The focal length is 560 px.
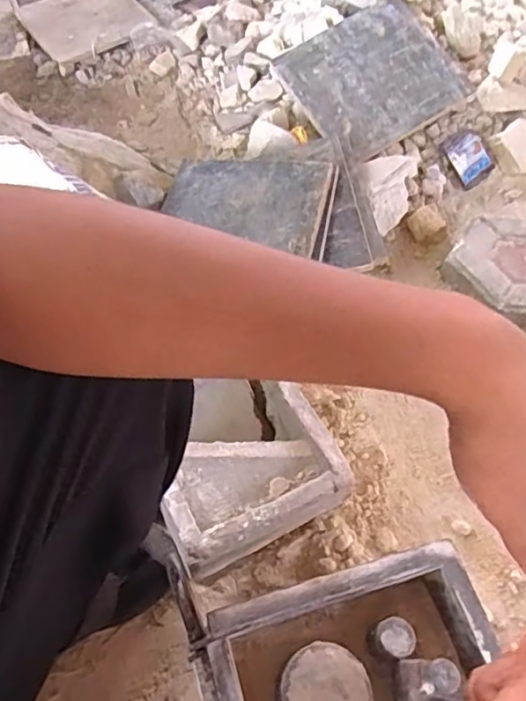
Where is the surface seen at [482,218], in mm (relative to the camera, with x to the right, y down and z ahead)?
(341, -206, 888)

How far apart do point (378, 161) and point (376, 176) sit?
0.164ft

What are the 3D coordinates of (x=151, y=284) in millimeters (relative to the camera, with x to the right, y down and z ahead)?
(-45, -27, 224)

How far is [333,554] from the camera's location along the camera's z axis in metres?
0.635

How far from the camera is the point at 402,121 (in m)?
0.939

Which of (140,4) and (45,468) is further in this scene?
(140,4)

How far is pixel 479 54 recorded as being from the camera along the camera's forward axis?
42.39 inches

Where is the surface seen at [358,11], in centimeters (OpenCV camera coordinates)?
(17.2, -61.4, 100.7)

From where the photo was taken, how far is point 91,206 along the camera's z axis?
0.229 metres

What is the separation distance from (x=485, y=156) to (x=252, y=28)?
547 millimetres

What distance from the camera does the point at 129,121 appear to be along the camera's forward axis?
1.051 metres

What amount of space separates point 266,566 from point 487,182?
2.439 feet

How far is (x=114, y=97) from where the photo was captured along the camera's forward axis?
109.9cm

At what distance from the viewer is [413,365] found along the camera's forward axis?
0.754ft

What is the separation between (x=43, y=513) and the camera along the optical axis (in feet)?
0.923

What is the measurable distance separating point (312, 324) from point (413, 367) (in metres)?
0.044

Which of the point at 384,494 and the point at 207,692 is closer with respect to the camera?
the point at 207,692

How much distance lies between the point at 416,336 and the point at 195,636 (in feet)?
1.410

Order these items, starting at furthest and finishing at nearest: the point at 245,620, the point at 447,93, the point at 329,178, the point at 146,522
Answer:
1. the point at 447,93
2. the point at 329,178
3. the point at 245,620
4. the point at 146,522

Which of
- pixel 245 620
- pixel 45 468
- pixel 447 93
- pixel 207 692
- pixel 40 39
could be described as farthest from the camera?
pixel 40 39

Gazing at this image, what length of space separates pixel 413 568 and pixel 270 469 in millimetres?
170

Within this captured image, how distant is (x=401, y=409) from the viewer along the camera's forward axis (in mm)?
760

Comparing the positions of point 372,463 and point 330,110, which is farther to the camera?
point 330,110
